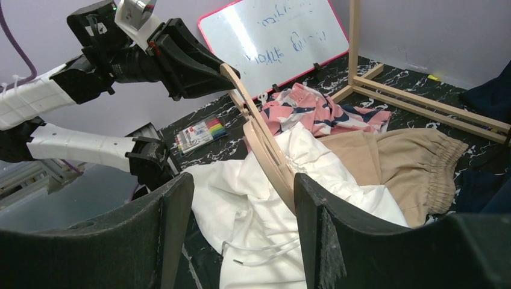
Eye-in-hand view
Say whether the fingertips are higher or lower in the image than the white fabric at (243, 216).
higher
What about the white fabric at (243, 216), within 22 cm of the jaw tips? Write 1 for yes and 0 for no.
0
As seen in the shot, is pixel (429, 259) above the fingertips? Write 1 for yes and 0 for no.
0
